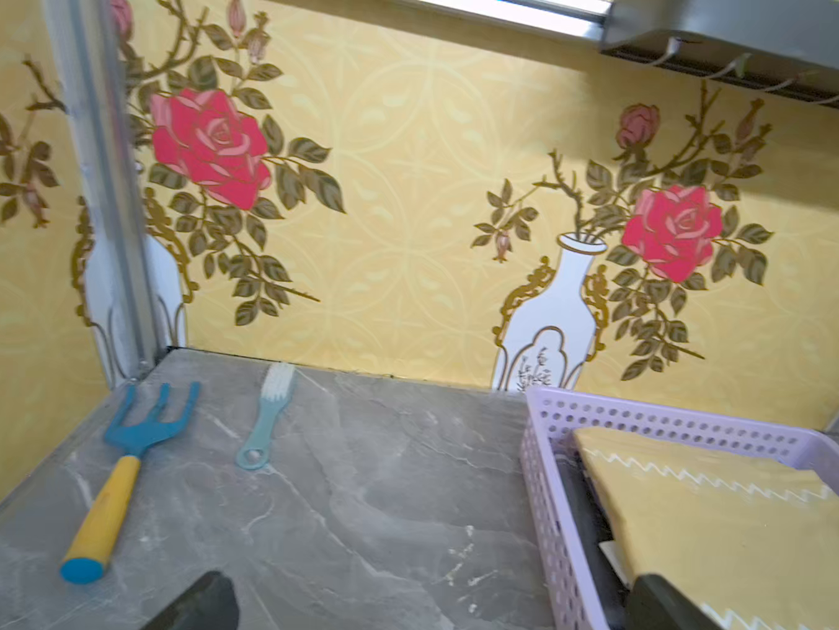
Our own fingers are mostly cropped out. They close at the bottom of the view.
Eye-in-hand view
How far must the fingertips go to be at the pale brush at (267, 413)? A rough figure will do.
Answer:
41cm
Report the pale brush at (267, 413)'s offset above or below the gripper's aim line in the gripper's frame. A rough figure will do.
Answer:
17cm down
